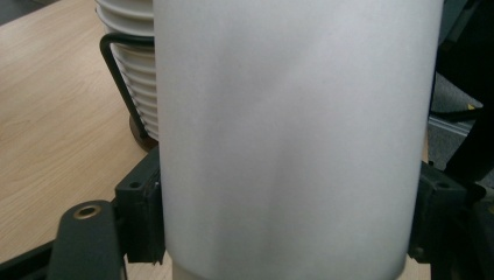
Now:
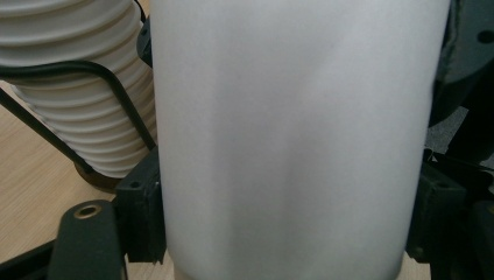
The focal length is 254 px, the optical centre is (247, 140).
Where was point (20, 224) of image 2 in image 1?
[83, 173]
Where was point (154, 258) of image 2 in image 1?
on the gripper
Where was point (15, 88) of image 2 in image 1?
[121, 53]
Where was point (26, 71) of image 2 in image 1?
[144, 40]
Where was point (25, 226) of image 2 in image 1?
[87, 175]
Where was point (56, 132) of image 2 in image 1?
[134, 95]
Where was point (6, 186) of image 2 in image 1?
[69, 140]
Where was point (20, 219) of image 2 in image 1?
[82, 169]
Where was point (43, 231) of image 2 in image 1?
[102, 181]
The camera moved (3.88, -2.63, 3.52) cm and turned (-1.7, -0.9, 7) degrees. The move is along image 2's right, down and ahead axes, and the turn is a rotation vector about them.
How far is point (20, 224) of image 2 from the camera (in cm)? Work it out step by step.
Match in image 1: (83, 173)
Lens distortion: small
Corrected for the turn = (83, 173) rotated by (1.7, 0.9, -7) degrees = (94, 184)
Parallax in x = 94 − 20 = 74 px
Pixels from centre = 94 − 247 = -153 px
Depth = (focal length × move right − pixels from centre × move ahead) / parallax = (254 × 3.88 − (-153) × 3.52) / 74 = (985.52 − (-538.56)) / 74 = 1524.08 / 74 = 20.6 cm
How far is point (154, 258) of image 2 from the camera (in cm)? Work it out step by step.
Match in image 1: it moves with the camera, so can't triangulate
Depth ≈ 7.3 cm
